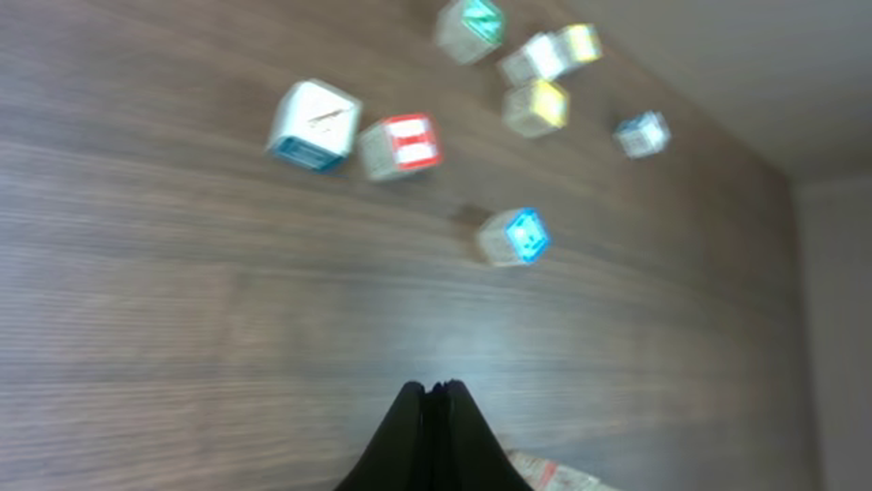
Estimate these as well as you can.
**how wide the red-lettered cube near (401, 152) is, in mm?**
About 32 millimeters.

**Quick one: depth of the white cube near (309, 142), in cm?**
About 21.3 centimeters.

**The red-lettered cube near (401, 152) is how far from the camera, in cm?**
About 24.6 centimeters.

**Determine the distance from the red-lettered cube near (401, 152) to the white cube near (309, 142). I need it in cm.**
About 5.3 centimeters.

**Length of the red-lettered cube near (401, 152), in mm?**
About 46 millimeters.

